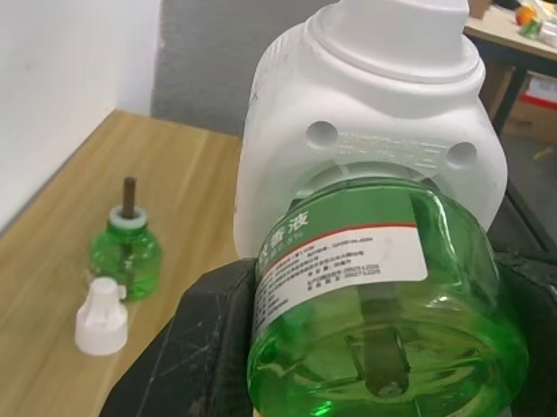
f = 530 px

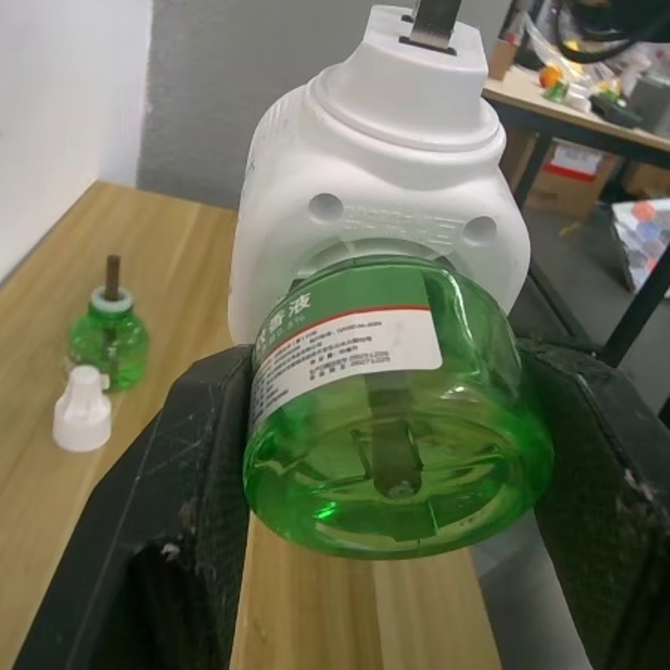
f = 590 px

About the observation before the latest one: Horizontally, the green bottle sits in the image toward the right.
